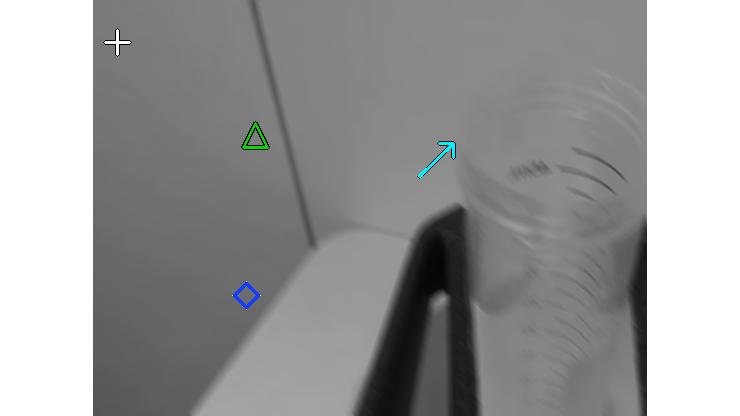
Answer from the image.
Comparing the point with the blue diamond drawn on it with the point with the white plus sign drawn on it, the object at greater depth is the point with the blue diamond drawn on it.
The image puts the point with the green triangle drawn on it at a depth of 16 in.
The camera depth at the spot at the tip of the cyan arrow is 14 in.
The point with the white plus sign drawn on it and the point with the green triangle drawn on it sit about 3 in from each other.
